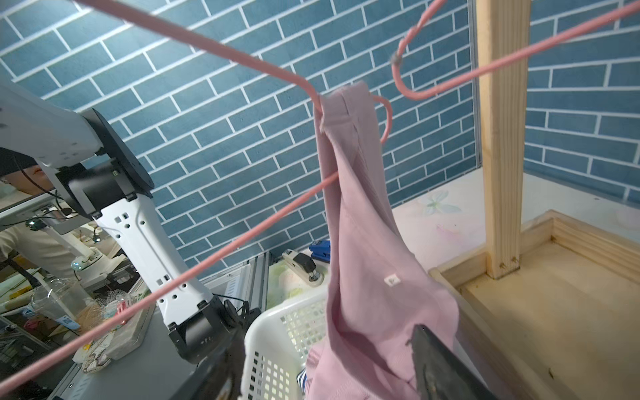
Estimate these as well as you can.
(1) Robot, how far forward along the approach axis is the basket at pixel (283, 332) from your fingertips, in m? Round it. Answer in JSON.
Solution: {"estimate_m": 0.17}
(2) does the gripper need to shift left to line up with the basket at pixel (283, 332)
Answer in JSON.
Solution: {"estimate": true}
